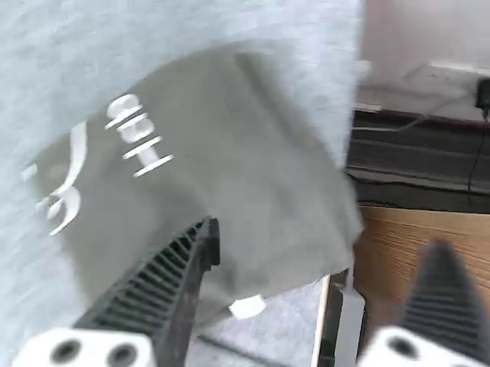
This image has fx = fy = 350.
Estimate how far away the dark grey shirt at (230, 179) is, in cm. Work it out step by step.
True size ≈ 18.4 cm
Edge pixels: (74, 267), (315, 133)
Size in the image = √((315 − 74)² + (267 − 133)²) = 276 px
Distance = focal length × true size / size in the image = 350 × 18.4 / 276 = 23.3 cm
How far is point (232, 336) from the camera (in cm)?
23.9
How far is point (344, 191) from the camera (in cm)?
22.2
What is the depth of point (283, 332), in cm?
23.6
